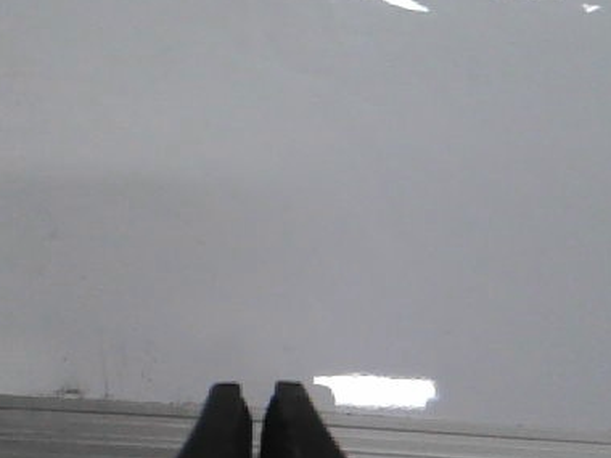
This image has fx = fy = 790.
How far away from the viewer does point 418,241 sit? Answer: Approximately 176 mm.
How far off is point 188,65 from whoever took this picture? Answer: It's 176 mm away.
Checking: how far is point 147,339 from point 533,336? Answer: About 83 mm apart.
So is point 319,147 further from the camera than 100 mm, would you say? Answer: Yes
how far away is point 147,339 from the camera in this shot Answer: Estimated at 172 mm.
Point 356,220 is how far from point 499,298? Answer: approx 35 mm
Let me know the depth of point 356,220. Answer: 175 mm or so.
